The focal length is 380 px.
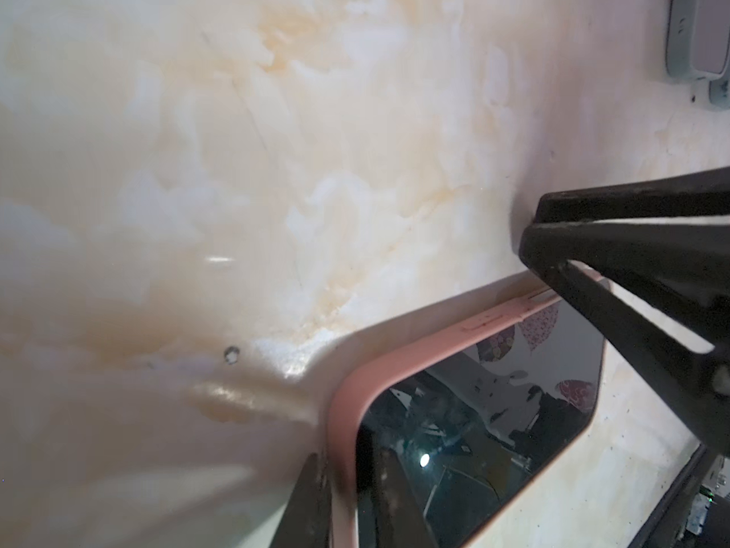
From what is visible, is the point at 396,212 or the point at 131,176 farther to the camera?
the point at 396,212

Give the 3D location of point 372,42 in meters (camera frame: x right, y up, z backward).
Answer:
(0.002, 0.052, -0.090)

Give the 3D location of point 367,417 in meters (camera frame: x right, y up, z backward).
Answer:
(0.001, -0.033, -0.095)

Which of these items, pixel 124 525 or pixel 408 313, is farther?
pixel 408 313

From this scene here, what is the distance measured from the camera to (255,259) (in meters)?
0.081

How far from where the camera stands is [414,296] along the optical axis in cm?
11.4

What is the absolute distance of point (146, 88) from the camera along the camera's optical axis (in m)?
0.063

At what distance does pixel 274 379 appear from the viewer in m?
0.089

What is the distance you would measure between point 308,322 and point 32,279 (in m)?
0.053

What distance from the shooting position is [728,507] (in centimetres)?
36.6

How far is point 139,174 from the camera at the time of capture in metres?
0.065

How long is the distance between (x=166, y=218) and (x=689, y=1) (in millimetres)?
262

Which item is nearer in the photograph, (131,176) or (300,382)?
(131,176)

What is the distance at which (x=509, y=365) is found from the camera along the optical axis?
134 mm

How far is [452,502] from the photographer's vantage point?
0.123 meters

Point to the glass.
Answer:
[493,406]

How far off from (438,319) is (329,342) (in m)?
0.041

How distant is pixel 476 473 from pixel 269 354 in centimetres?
8.4
